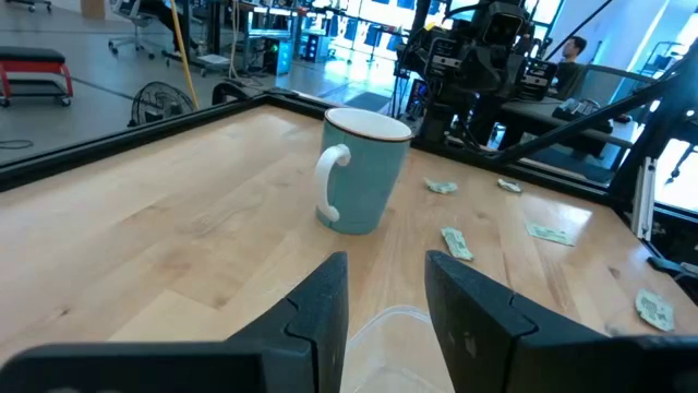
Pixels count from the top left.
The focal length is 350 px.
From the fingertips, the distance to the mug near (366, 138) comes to twenty-four centimetres.
